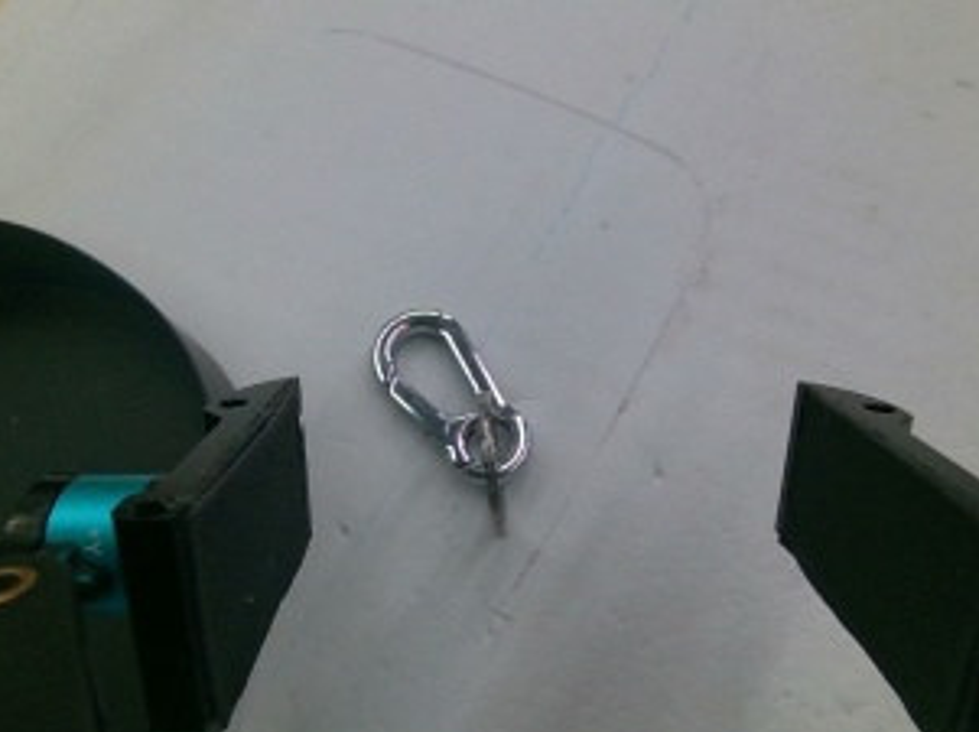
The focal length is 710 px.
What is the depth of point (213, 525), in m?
0.07
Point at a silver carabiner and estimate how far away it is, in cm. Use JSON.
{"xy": [453, 431], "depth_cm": 16.1}
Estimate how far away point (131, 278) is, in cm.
18.7
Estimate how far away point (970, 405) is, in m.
0.16
